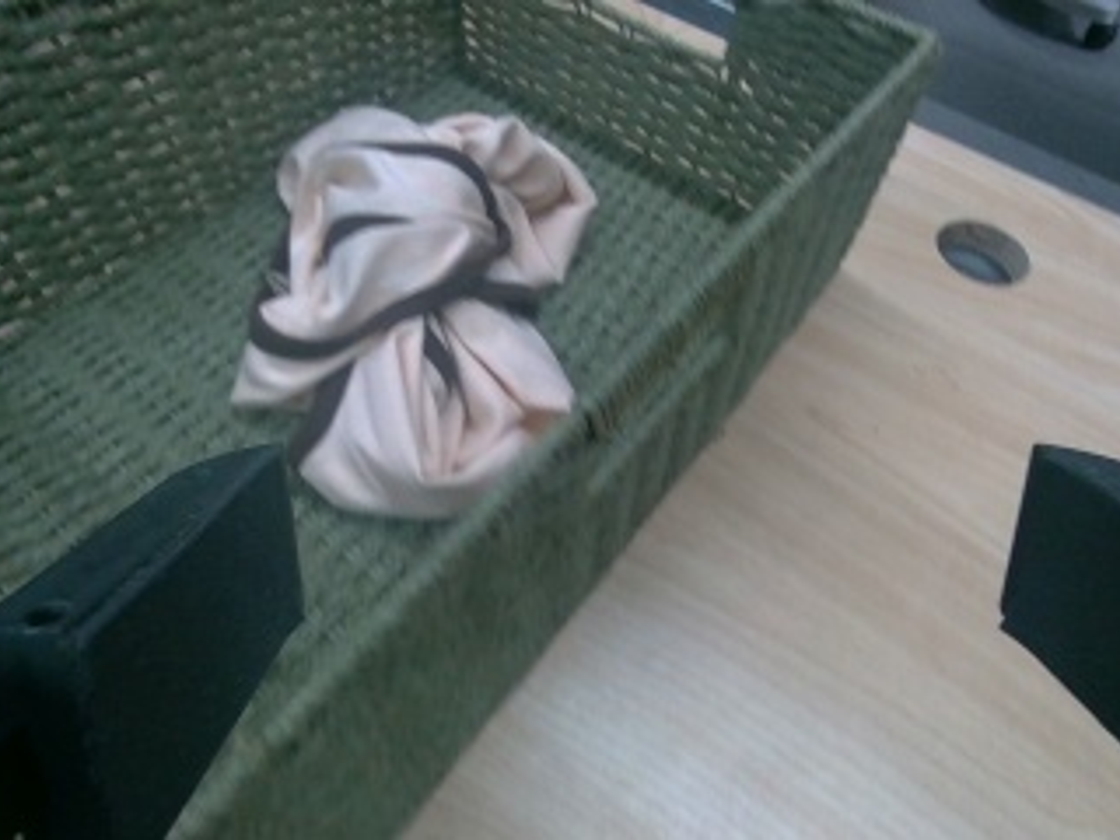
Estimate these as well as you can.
If you cut the photo in half but wanted to keep the part of the green woven basket @ (71, 131), which half would you throw away, left or right? Right
Which half of the photo would a careless crop have to discard to lose the part of the green woven basket @ (71, 131), right or left? Left
